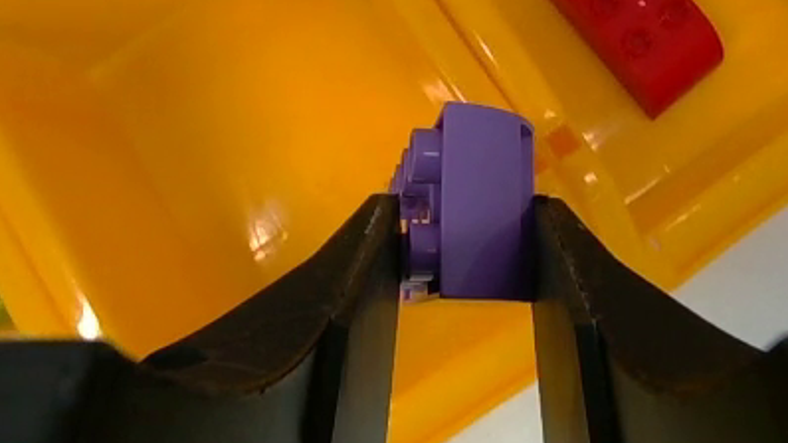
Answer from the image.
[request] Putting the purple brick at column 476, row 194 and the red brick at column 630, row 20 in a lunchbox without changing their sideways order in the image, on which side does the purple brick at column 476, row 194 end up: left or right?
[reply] Left
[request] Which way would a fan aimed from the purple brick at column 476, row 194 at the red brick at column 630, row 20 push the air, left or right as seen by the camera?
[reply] Right
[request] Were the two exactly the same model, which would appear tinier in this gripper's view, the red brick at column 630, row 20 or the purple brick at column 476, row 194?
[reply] The red brick
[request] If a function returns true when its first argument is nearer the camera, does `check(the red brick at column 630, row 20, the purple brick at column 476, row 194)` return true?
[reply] No
